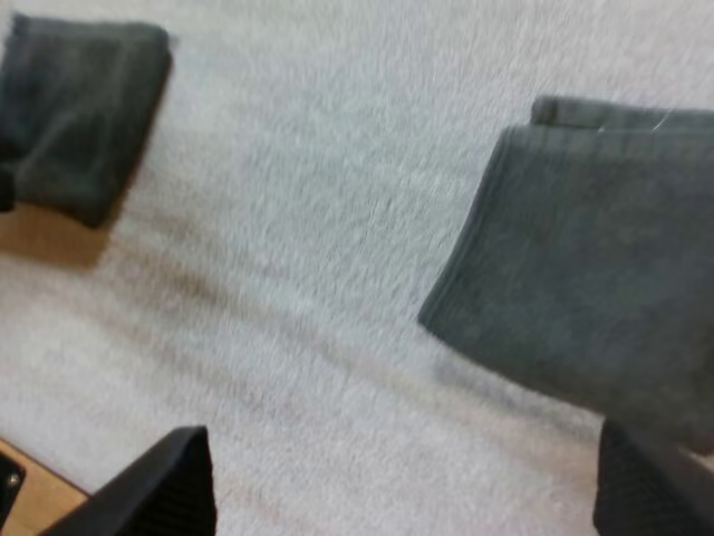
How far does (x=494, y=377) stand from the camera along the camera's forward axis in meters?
0.38

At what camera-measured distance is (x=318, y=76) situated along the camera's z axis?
0.47 m

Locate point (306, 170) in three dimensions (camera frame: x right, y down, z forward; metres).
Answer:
(-0.039, -0.073, 0.457)

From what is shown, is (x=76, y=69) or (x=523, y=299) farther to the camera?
(x=76, y=69)

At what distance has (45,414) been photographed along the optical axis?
0.50 metres

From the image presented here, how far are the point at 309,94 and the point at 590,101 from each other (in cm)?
19.0

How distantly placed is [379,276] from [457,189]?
7.1 centimetres

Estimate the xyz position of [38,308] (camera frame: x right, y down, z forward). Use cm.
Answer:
(-25.1, 2.3, 52.7)

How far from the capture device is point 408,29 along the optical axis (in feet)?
1.47

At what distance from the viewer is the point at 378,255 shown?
42.2 cm

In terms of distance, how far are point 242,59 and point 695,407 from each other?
0.38 m

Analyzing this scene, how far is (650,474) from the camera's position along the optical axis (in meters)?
0.09

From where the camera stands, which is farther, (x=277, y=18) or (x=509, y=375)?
(x=277, y=18)

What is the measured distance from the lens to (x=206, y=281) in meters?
0.47

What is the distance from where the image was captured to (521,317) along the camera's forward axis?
352 millimetres

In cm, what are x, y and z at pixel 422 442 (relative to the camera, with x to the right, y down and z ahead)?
(3.2, 9.3, 38.5)

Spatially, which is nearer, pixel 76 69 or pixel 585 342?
pixel 585 342

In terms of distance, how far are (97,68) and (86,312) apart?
182 mm

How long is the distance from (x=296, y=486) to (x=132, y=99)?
30.8 cm

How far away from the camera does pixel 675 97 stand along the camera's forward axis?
1.210ft

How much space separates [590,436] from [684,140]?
0.16 metres
